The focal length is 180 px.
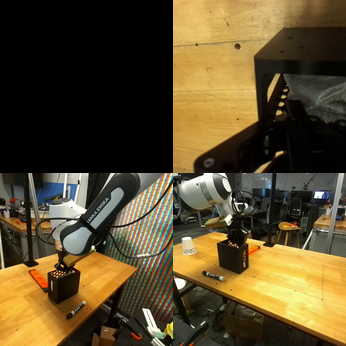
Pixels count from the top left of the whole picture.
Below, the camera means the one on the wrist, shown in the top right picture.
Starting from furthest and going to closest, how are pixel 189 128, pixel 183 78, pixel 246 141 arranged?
1. pixel 189 128
2. pixel 183 78
3. pixel 246 141

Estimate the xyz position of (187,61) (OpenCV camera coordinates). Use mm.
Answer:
(-122, -42, 300)

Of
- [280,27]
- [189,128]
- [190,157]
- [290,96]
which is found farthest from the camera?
[190,157]

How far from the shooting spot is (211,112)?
33.6 centimetres

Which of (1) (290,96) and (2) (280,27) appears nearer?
(1) (290,96)

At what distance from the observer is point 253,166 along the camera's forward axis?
0.364ft

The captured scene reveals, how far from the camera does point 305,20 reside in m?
0.222

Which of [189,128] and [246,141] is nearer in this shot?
[246,141]

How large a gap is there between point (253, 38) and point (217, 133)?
20.9cm

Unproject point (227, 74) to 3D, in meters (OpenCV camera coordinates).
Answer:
(-0.053, -0.020, 0.289)

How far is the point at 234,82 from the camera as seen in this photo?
292 mm

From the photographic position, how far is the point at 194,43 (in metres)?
0.281

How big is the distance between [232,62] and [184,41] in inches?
3.37

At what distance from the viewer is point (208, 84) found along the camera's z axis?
30.8 cm

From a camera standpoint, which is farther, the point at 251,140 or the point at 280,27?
the point at 280,27

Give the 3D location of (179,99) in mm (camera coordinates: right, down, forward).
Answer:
(-155, 26, 344)

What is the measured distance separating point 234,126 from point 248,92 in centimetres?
8.4

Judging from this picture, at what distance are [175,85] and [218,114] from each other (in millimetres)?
96

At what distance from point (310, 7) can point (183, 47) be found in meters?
0.203

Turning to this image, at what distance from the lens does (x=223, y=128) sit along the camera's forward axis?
0.345 metres

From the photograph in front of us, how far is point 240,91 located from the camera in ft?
0.974

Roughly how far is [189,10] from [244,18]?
8.6cm

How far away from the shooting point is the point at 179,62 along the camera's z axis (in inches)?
12.00
